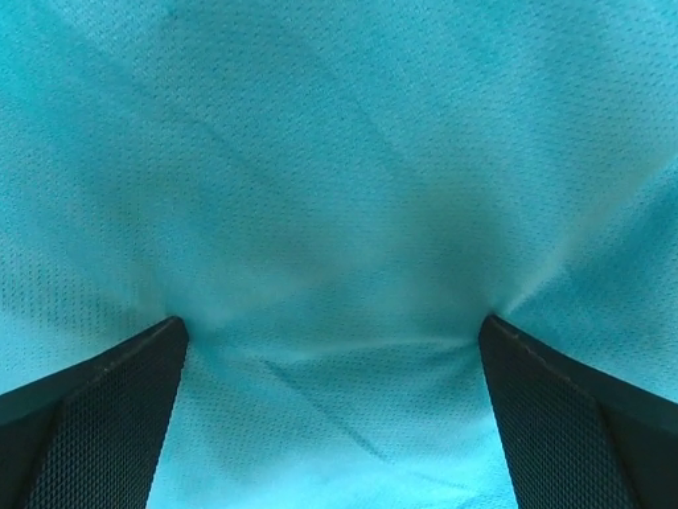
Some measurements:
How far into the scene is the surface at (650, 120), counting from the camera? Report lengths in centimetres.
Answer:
It's 10.5 cm away.
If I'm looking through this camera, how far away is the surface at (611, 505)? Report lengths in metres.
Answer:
0.078 m.
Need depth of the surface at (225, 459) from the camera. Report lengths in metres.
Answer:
Somewhere near 0.159 m.
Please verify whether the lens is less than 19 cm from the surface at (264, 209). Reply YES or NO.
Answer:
YES
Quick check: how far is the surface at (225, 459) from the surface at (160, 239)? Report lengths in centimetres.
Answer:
I get 7.8 cm.
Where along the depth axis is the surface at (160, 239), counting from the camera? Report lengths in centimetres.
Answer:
It's roughly 11.9 cm from the lens.
